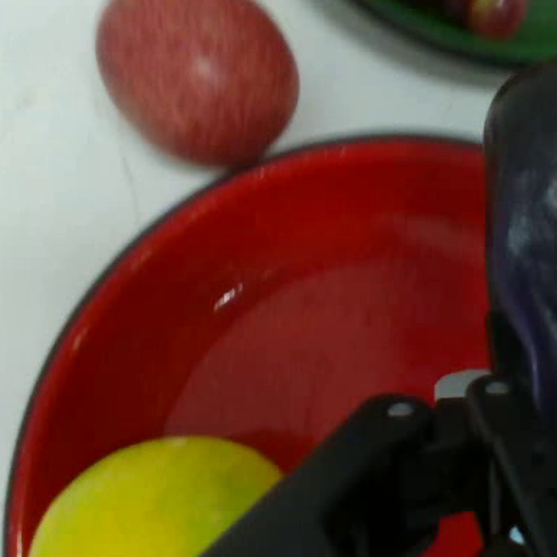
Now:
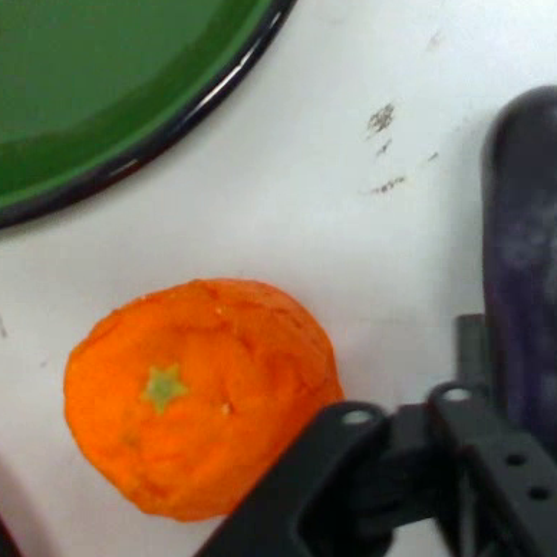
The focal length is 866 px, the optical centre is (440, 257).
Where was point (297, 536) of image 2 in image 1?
on the gripper
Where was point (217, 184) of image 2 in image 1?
out of view
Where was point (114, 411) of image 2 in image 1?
out of view
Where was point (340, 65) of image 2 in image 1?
out of view
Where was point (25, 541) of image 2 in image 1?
out of view
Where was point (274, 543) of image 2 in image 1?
on the gripper
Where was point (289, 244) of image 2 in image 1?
out of view
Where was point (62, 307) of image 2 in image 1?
out of view
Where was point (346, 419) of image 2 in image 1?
on the gripper
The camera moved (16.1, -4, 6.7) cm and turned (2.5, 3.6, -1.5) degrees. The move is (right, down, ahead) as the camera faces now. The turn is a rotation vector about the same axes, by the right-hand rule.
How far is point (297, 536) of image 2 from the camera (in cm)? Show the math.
Same point in image 1: it moves with the camera, so can't triangulate
Estimated depth ≈ 11.0 cm
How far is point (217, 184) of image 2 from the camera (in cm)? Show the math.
Same point in image 1: out of view, so can't triangulate
Estimated depth ≈ 24.8 cm
